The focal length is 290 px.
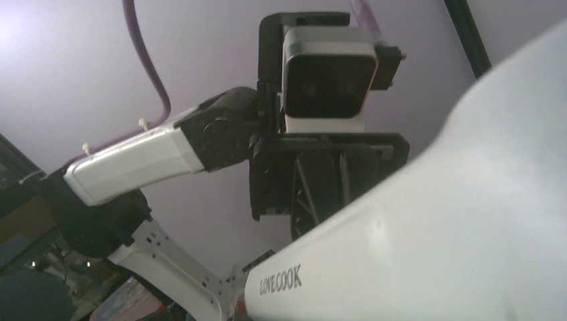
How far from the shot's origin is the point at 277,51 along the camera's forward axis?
0.734ft

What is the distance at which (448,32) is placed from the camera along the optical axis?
0.71 m

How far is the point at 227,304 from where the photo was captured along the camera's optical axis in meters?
0.43

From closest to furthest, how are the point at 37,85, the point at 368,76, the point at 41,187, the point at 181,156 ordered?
the point at 368,76, the point at 181,156, the point at 41,187, the point at 37,85

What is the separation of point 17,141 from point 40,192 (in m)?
0.47

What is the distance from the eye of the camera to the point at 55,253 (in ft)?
2.81

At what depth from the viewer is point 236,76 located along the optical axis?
2.183 ft

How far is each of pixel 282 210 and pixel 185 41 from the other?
1.852 feet

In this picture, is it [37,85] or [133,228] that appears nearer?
[133,228]

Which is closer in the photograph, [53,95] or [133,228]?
[133,228]

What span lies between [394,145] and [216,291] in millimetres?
362

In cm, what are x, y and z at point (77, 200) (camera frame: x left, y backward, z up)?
(23.3, -33.0, -4.5)

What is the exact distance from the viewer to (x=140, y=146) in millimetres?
286

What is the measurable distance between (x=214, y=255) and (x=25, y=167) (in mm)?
498

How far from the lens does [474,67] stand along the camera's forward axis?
0.74m

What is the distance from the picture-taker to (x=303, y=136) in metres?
0.18

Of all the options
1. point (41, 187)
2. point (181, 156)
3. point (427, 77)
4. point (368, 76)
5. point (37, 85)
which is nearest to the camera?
point (368, 76)

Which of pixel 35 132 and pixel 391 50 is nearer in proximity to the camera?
pixel 391 50

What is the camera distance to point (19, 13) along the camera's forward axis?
1.898 ft

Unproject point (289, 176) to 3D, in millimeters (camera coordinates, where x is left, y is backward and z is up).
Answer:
(-5, -175, -9)

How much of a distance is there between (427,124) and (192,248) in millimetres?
712

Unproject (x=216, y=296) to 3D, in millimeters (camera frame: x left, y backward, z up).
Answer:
(94, -423, -199)

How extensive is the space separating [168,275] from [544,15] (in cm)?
80.1
